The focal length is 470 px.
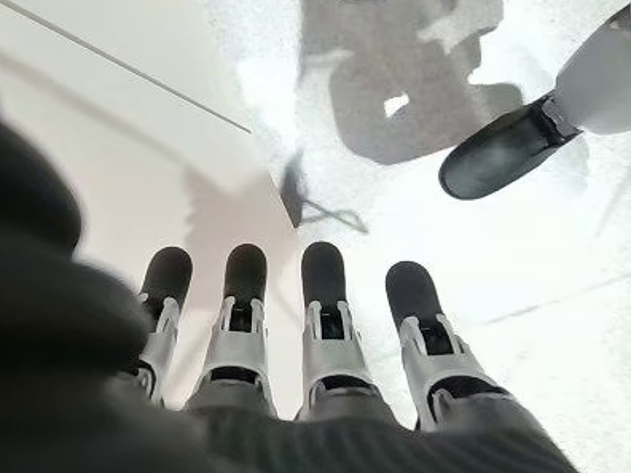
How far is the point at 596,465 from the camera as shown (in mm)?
543

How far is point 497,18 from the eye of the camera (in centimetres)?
53.0

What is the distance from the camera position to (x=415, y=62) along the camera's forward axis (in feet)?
1.773

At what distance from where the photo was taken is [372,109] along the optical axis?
0.547 metres

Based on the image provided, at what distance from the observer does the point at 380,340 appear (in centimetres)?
55.8

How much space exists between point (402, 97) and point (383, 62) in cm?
4.4

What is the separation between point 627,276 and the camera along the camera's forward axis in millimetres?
530

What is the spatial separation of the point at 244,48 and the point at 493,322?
41.5cm

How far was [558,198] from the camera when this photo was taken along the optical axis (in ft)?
1.746

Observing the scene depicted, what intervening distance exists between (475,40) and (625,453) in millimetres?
459

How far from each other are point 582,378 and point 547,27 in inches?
14.19

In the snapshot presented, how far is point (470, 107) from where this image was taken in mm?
537

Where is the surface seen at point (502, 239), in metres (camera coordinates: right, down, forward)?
(0.194, 0.005, 0.540)

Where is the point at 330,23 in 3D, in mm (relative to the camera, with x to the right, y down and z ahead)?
(14, -235, 549)

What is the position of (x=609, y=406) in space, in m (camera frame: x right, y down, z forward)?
(0.303, 0.180, 0.538)

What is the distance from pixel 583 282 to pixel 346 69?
0.335 m

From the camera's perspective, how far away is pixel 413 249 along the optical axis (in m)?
0.549

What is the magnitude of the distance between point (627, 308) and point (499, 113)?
23.6cm
